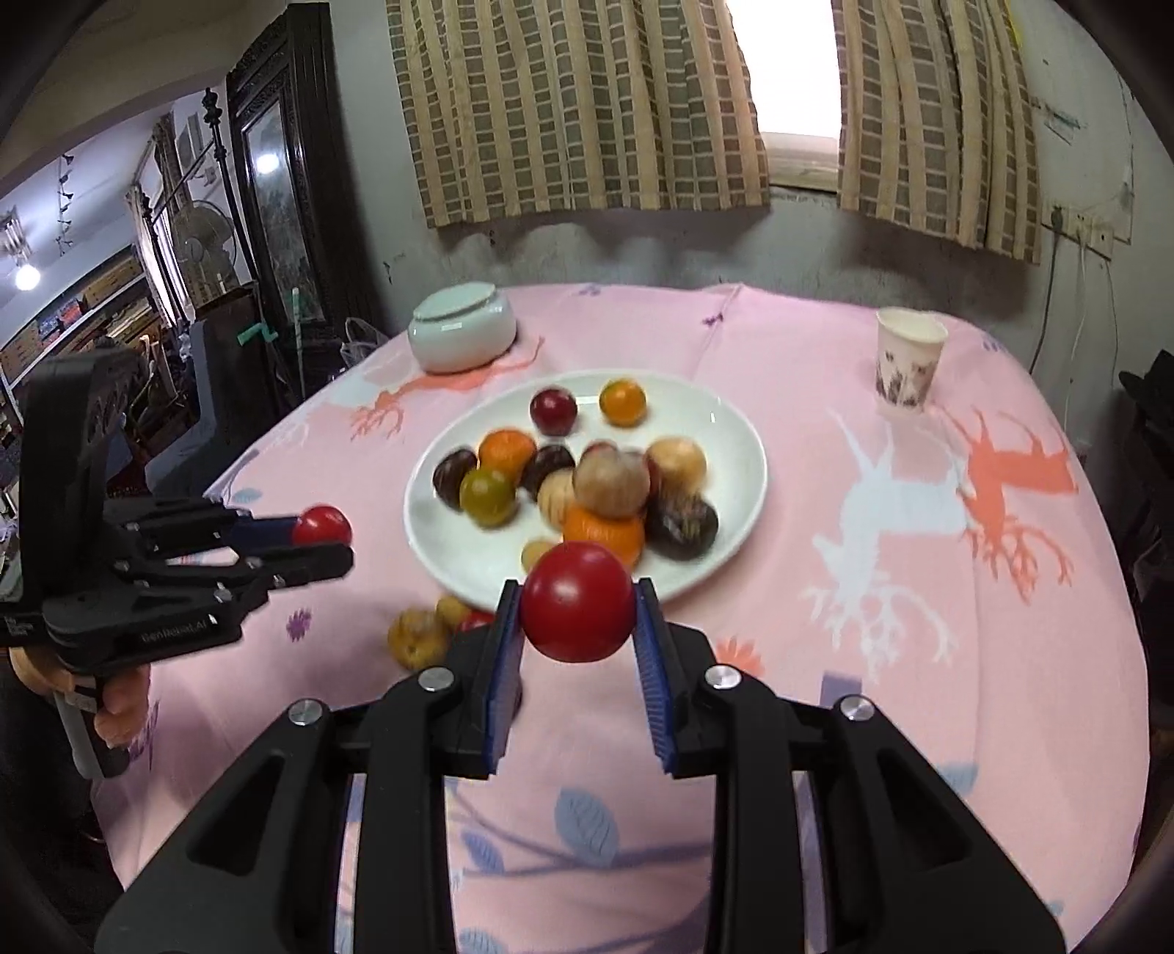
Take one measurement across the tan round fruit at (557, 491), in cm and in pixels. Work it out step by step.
Physical size ≈ 3.6 cm
Opposite edges: (545, 520), (568, 469)
Size in pixels = √((568 − 545)² + (520 − 469)²) = 56 px
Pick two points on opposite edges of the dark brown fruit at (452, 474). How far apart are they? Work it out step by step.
Physical size ≈ 4.2 cm
Opposite edges: (442, 501), (463, 447)
Size in pixels = √((463 − 442)² + (501 − 447)²) = 58 px
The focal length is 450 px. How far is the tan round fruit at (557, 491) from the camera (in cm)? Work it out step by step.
Depth = focal length × physical size ÷ size in pixels = 450 × 3.6 ÷ 56 = 28.9 cm
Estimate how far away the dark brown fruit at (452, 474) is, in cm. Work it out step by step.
Depth = focal length × physical size ÷ size in pixels = 450 × 4.2 ÷ 58 = 32.6 cm
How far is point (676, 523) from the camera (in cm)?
25.4
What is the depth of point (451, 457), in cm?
31.1
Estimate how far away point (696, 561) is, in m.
0.255
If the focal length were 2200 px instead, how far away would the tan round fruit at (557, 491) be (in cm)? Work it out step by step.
Depth = focal length × physical size ÷ size in pixels = 2200 × 3.6 ÷ 56 = 141.4 cm
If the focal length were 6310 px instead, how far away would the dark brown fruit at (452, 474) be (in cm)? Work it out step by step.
Depth = focal length × physical size ÷ size in pixels = 6310 × 4.2 ÷ 58 = 456.9 cm
